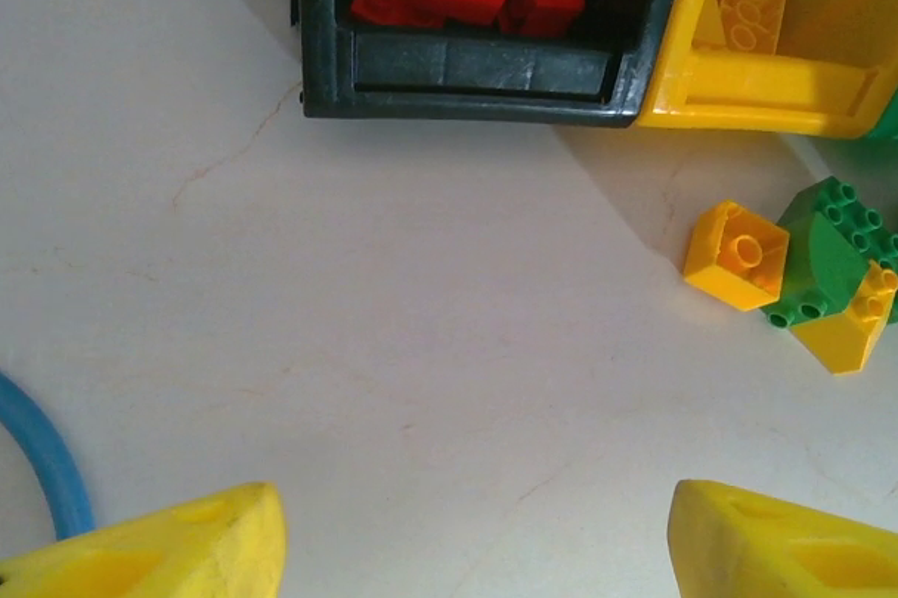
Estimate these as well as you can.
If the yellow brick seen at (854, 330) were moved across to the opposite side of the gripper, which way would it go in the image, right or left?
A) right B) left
B

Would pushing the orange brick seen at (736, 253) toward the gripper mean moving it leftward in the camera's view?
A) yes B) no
A

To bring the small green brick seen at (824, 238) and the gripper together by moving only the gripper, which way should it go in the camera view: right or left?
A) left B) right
B

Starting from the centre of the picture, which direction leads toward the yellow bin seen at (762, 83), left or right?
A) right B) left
A

